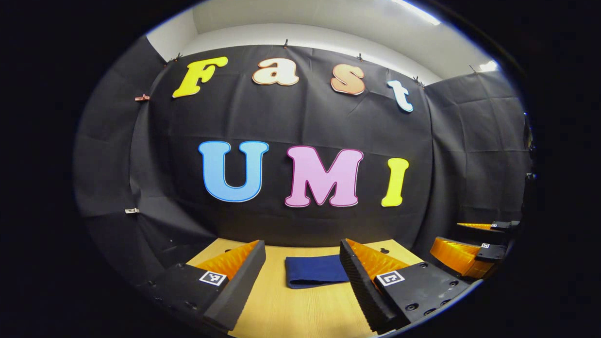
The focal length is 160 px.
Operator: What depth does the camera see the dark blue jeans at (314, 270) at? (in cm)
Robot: 52.6
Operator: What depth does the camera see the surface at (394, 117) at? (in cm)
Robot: 72.4
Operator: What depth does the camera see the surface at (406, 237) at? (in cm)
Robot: 74.4
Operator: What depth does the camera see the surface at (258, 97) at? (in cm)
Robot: 66.2
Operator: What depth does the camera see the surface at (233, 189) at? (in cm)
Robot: 64.5
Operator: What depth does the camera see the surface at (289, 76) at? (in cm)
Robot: 67.2
